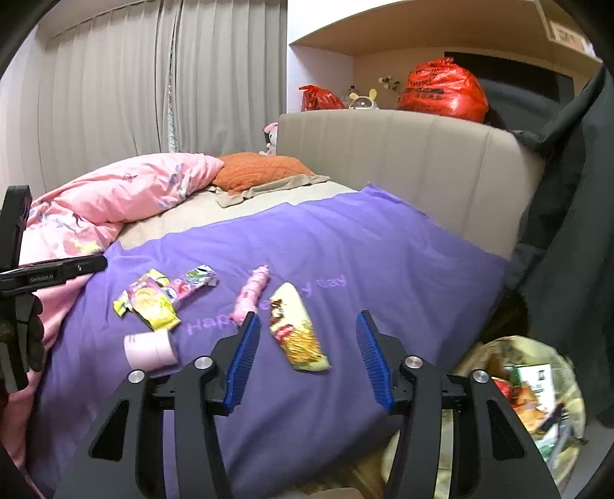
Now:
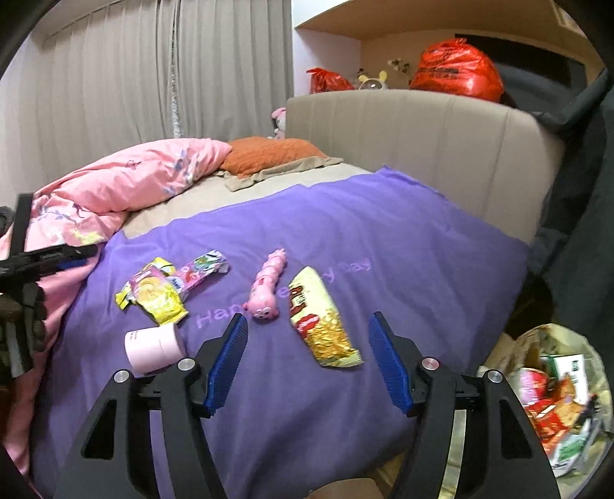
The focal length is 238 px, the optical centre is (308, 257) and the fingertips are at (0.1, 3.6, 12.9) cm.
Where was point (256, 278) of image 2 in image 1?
[241, 291]
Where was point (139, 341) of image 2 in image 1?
[137, 344]
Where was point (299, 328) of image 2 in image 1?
[277, 336]
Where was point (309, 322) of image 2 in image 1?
[285, 331]
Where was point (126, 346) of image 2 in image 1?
[125, 348]
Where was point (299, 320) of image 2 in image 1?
[277, 329]
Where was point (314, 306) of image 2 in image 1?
[290, 318]
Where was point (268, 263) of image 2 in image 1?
[252, 278]
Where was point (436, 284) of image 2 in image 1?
[407, 299]
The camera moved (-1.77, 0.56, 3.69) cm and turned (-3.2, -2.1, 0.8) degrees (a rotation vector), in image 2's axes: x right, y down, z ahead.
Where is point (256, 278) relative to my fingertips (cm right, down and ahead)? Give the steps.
Match in image 1: (241, 291)
Lens distortion: small
Corrected for the turn = (241, 291) rotated by (3.2, 2.1, -0.8) degrees = (251, 278)
Shift in x = 251 - 256 = -5 px, too small to triangulate
Estimated depth ≈ 33.7 cm
Right of the camera = (x - centre x) · depth / focal length = (256 - 308) · 33.7 / 238 = -7.4 cm
Down from the camera = (y - centre y) · depth / focal length = (278 - 257) · 33.7 / 238 = 3.0 cm
From the fingertips = (right, down, depth) - fingertips = (-7.4, 3.0, 33.7) - (0.1, 3.6, 12.9) = (-7.5, -0.6, 20.8) cm
Is that point where the fingertips would close? no
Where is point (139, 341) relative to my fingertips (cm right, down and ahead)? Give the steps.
Match in image 1: (137, 344)
Lens distortion: too large to triangulate
Estimated depth ≈ 20.5 cm
Right of the camera ≈ -19.0 cm
Down from the camera ≈ 9.5 cm
From the fingertips = (right, down, depth) - fingertips = (-19.0, 9.5, 20.5) - (0.1, 3.6, 12.9) = (-19.1, 5.9, 7.6) cm
Is that point where the fingertips would close? no
